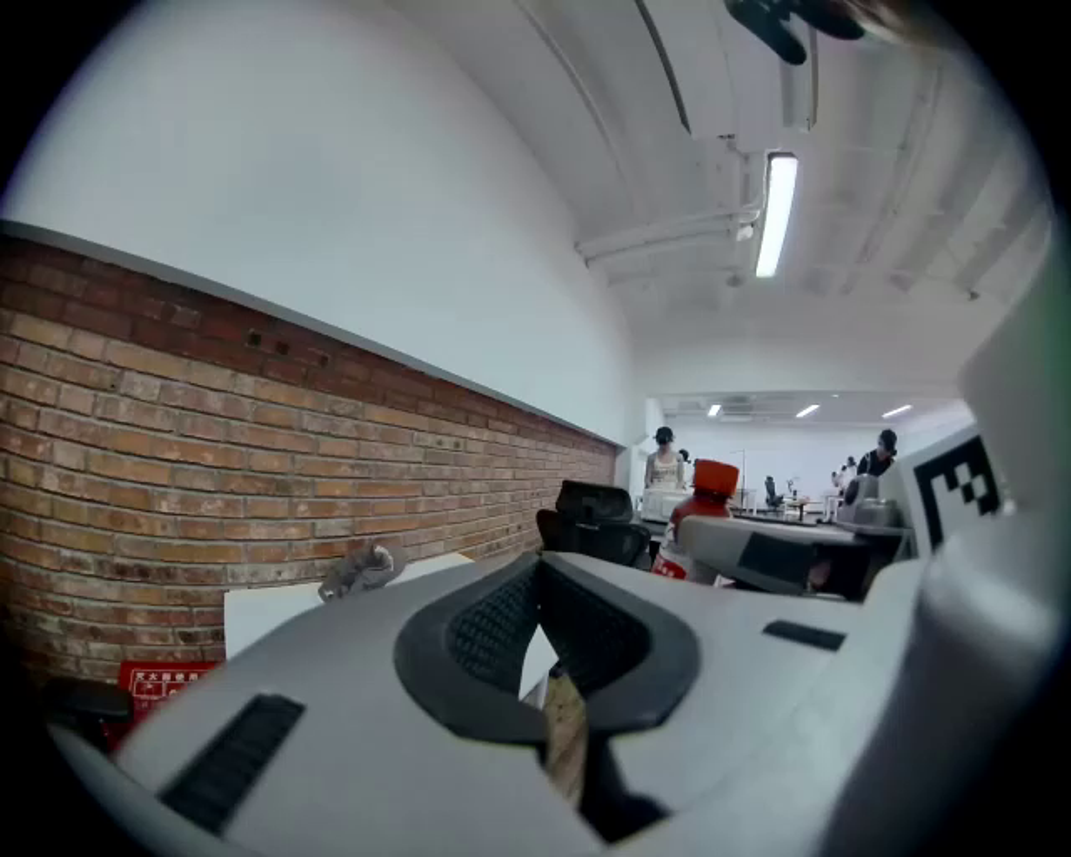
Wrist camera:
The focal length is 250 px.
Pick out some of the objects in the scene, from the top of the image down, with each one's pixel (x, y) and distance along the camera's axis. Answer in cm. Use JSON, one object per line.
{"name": "black office chair", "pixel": [589, 519], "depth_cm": 100.4}
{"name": "gray plush toy", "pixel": [372, 566], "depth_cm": 57.7}

